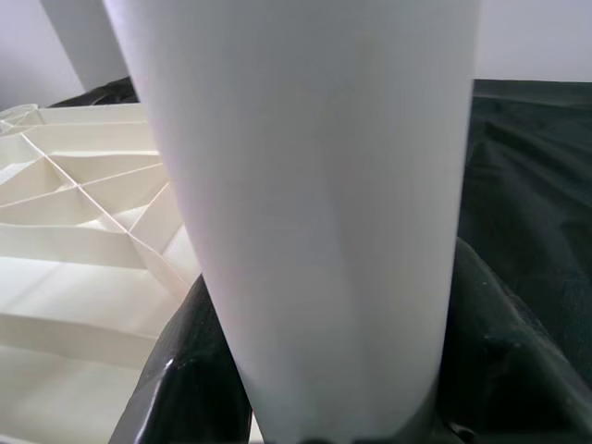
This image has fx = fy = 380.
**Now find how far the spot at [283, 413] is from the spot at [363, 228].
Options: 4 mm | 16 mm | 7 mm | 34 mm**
34 mm

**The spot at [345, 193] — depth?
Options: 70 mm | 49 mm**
49 mm

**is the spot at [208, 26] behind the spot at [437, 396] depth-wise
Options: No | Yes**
No

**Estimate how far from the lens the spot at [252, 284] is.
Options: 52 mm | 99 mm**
52 mm

